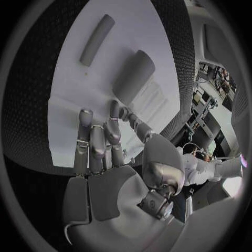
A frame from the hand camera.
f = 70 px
> Pick the farther one: the broad block located at (134, 76) or the spot at (158, 114).
The spot at (158, 114).
> Along the viewing direction, how far away is the spot at (148, 68)? Spell it out.
Seven centimetres.
> Which sits in front relative to the camera, the spot at (167, 69) or the spot at (149, 104)?
The spot at (167, 69).
> Compare the depth of the spot at (160, 126) and the spot at (111, 90). Which is farther?
The spot at (160, 126).
> How far does the broad block located at (134, 76) sit from the spot at (149, 104)? Spell it out.
Ten centimetres.
